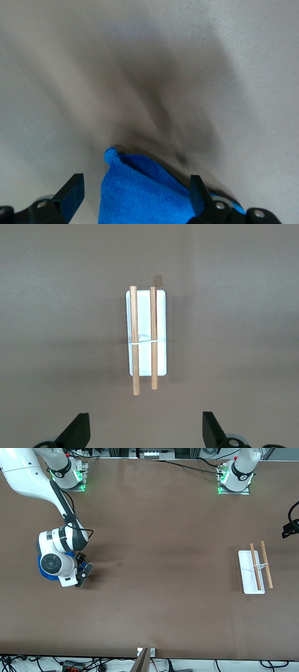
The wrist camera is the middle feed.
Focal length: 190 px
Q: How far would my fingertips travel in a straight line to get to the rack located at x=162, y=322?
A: The rack located at x=162, y=322 is 37.7 centimeters away.
